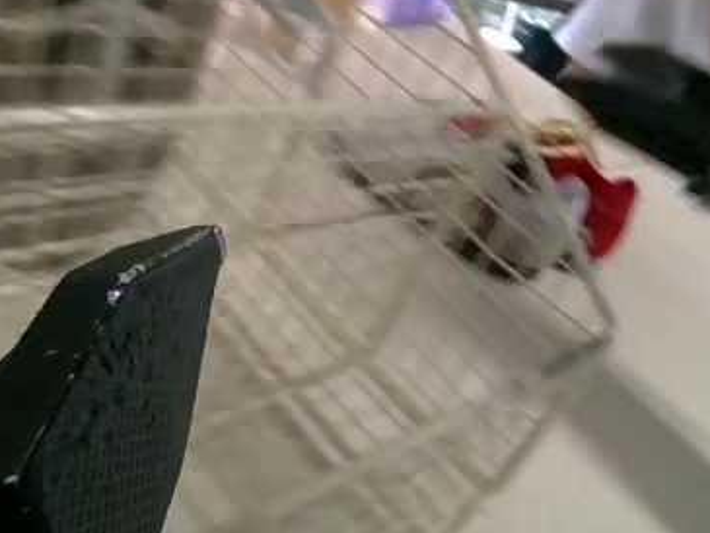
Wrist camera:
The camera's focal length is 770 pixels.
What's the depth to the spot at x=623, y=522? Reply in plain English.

The depth of the spot at x=623, y=522 is 11.9 in.

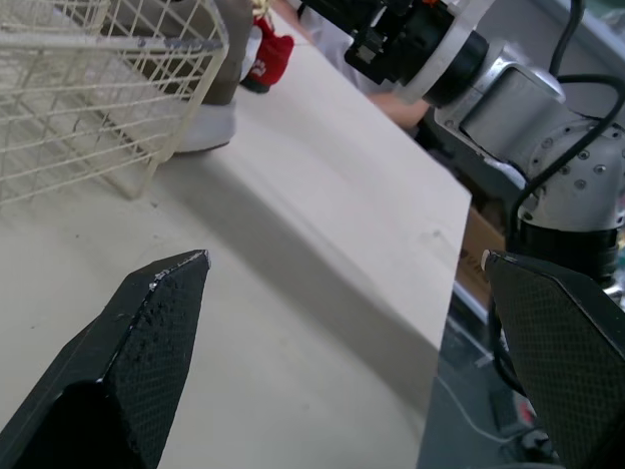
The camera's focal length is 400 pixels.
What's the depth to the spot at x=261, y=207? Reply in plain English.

The depth of the spot at x=261, y=207 is 11.1 in.

